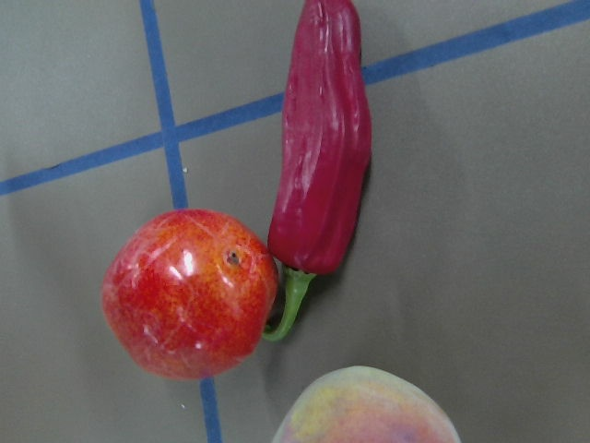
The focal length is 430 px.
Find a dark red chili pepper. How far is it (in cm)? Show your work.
Location: (326, 115)
Edge pixels: (282, 166), (363, 175)
Apparent size = sqrt((363 - 282)**2 + (175 - 166)**2) = 81 px
Actual size ~ 3.7 cm
Distance = focal length * actual size / apparent size = 430 * 3.7 / 81 = 19.6 cm
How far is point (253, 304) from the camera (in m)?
0.178
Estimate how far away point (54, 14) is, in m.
0.288
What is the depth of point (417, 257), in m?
0.205
